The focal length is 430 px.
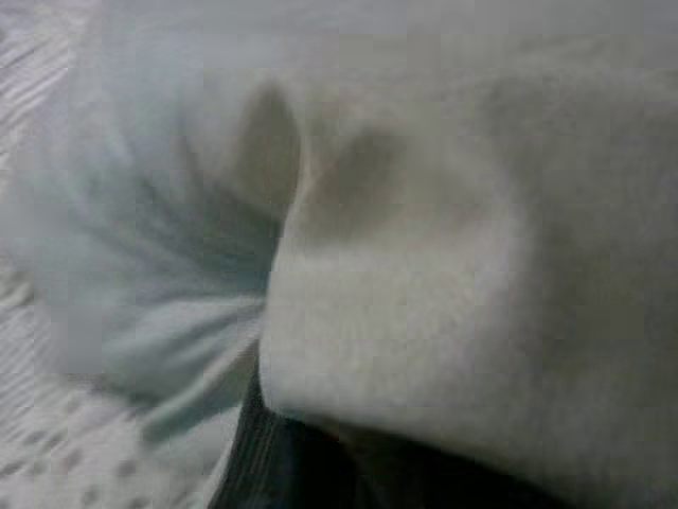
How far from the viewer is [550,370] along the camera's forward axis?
6.9cm

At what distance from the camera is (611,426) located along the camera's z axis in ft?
0.220

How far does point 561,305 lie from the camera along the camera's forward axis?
7.2 cm

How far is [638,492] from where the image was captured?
6.6 centimetres

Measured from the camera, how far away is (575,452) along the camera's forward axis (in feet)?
0.216

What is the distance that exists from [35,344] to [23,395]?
2.5cm

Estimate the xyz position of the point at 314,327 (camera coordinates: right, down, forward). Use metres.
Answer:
(-0.004, 0.011, 0.059)

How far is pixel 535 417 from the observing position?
66mm

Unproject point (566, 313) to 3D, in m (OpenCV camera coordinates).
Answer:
(0.038, 0.011, 0.072)

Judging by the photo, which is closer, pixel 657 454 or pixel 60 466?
pixel 657 454

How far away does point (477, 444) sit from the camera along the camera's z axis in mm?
63

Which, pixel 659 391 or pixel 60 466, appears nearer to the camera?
pixel 659 391

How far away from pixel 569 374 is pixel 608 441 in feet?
0.036

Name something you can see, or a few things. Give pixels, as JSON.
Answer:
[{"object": "pillow fabric", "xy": [423, 297]}]

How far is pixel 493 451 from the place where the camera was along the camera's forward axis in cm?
6.3

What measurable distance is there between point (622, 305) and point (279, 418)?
6.0cm

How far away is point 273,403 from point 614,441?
0.174ft

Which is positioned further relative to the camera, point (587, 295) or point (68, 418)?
point (68, 418)
